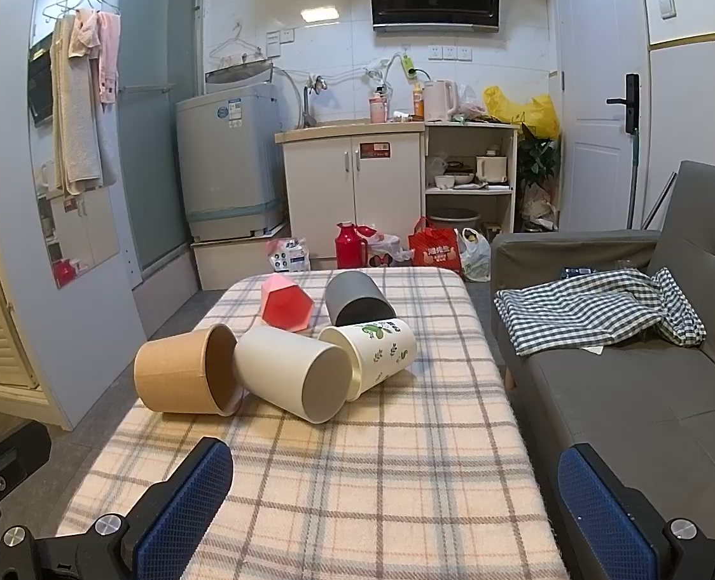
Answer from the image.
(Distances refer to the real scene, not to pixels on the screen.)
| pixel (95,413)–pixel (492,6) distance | 2.740 m. |
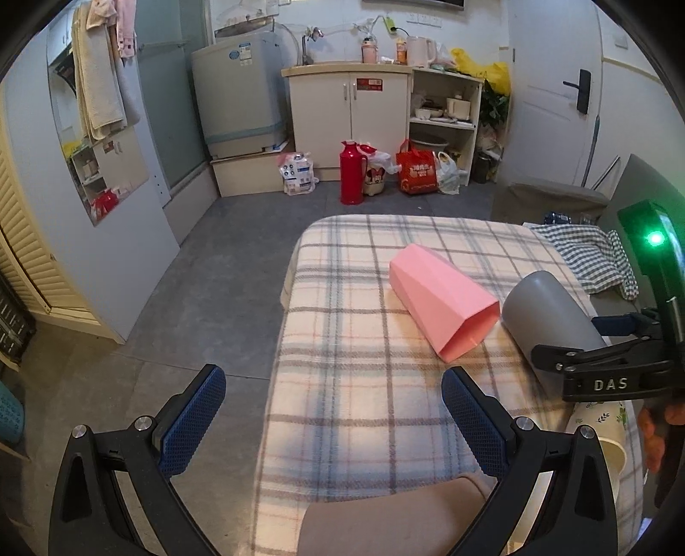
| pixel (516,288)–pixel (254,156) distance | 1.631 m. |
